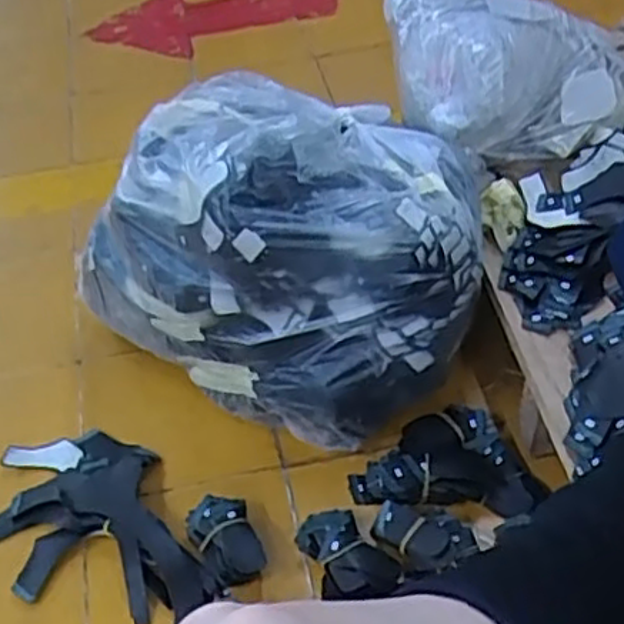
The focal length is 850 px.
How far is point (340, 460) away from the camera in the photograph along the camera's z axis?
0.839m

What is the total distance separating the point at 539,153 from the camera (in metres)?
0.930

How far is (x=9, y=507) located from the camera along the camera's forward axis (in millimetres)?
808

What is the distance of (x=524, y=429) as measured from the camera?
0.802 m

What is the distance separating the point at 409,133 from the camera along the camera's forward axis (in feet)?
2.907

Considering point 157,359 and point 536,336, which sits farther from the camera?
point 157,359

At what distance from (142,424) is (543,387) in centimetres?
40.4

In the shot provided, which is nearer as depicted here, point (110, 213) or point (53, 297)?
point (110, 213)

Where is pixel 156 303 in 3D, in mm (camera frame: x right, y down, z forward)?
(-148, -8, 809)

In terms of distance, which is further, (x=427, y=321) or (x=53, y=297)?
(x=53, y=297)

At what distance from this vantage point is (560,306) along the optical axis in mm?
804

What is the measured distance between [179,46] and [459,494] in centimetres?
105.6

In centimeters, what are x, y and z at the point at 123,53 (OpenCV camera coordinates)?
(-33.6, -45.9, 154.5)

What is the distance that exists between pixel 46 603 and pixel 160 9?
1.181m

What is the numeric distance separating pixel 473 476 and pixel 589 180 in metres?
0.327

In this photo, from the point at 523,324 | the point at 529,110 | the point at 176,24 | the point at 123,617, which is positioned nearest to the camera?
the point at 123,617

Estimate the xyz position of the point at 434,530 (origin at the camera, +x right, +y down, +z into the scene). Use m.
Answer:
(0.109, 0.194, 0.744)

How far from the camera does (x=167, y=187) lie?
785 mm

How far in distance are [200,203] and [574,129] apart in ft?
1.409

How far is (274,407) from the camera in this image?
2.709 feet

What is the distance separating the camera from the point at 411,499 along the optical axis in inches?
30.69

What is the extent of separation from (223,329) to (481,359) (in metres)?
0.277

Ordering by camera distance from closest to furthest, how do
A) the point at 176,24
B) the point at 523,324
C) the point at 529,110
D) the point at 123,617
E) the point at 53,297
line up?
the point at 123,617 < the point at 523,324 < the point at 529,110 < the point at 53,297 < the point at 176,24
